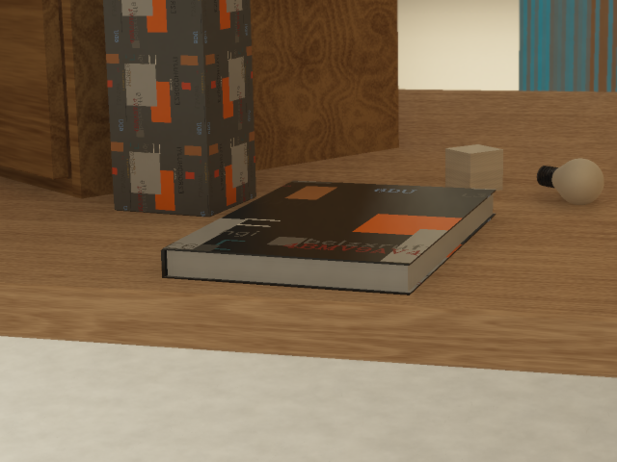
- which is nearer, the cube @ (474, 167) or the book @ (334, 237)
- the book
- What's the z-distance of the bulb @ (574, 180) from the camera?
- 90.5 centimetres
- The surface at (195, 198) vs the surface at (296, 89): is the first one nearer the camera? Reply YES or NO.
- YES
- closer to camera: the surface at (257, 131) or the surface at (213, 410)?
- the surface at (257, 131)
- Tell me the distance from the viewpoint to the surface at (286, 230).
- 79.2 centimetres
